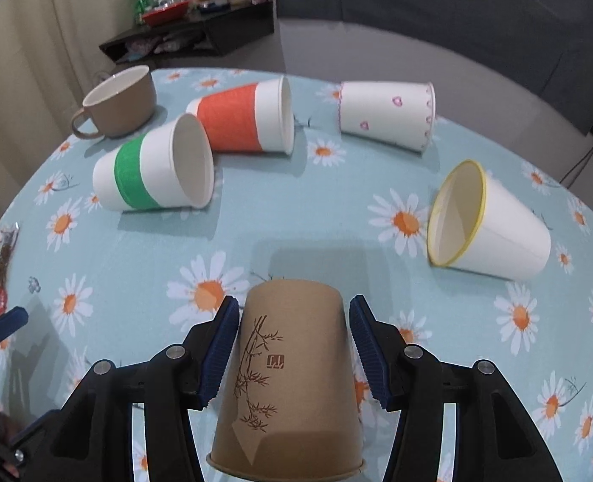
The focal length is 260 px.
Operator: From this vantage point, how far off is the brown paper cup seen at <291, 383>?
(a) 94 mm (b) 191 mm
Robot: (a) 94 mm
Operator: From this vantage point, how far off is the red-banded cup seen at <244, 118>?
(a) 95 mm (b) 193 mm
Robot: (b) 193 mm
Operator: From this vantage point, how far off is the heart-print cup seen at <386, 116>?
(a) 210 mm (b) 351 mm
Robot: (a) 210 mm
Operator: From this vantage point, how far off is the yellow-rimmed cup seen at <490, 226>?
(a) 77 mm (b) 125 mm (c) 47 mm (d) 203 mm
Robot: (b) 125 mm
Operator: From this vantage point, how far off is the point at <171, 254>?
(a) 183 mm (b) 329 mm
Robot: (a) 183 mm
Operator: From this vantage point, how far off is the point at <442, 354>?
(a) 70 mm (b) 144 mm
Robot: (b) 144 mm
